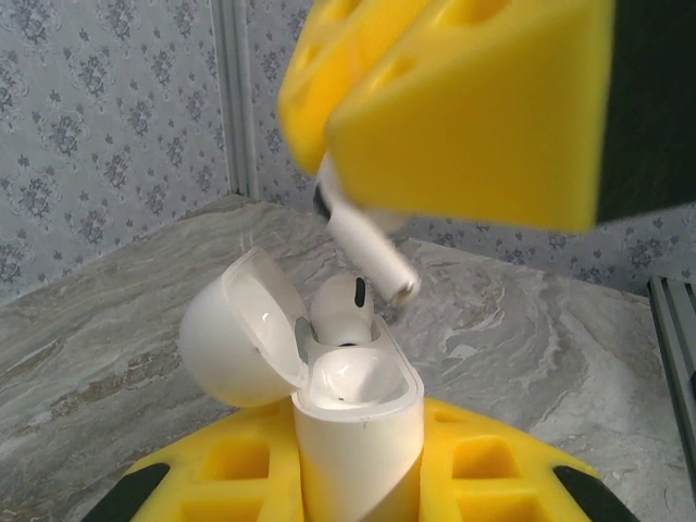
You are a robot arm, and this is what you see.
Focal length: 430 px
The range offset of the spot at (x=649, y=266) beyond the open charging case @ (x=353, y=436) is 56 centimetres.
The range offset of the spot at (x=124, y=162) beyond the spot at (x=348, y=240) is 56 centimetres.
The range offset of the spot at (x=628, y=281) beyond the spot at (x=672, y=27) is 59 centimetres.
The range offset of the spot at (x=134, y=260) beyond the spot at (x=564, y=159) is 54 centimetres.
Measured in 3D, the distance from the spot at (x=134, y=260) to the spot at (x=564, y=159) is 63 centimetres.
